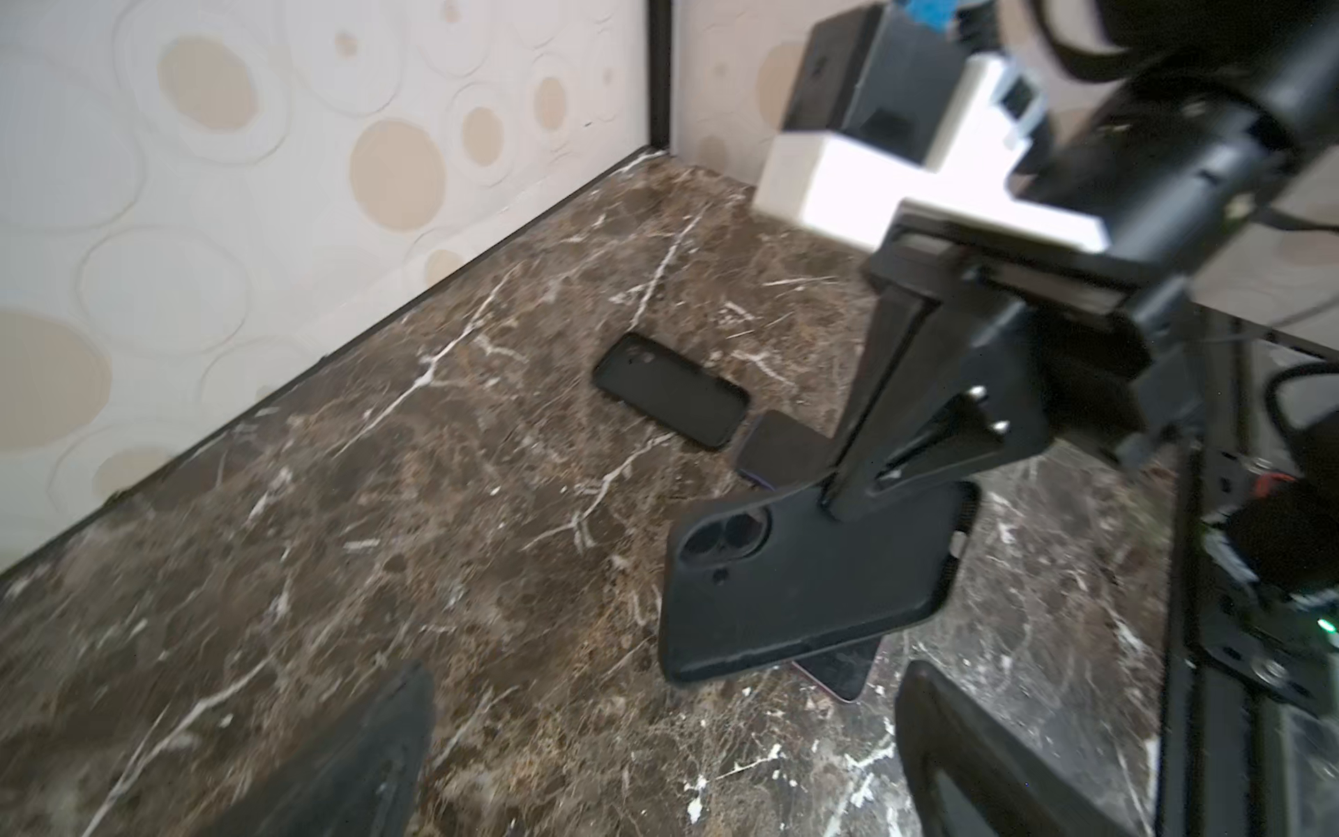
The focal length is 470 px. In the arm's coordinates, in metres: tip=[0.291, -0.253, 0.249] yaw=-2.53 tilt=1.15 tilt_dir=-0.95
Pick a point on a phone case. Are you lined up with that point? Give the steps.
Phone case: pixel (797, 586)
Going straight down, the gripper lands at: (667, 780)
Gap right in the image ≈ 0.056 m
Gap up in the image ≈ 0.051 m
Image right, in the arm's axes = (cos(yaw), sin(yaw)) = (cos(-2.53), sin(-2.53)) = (-0.819, -0.574)
Image up, in the arm's axes = (-sin(yaw), cos(yaw)) = (0.574, -0.819)
Move = gap right × image right + gap up × image up = 0.056 × (-0.819, -0.574) + 0.051 × (0.574, -0.819) = (-0.017, -0.074) m
Goal = tip + move = (0.291, -0.253) + (-0.017, -0.074) = (0.274, -0.327) m
Length of the move = √((-0.017)² + (-0.074)²) = 0.076 m
Lined up (within 0.02 m)? 0.076 ≥ 0.02, so no
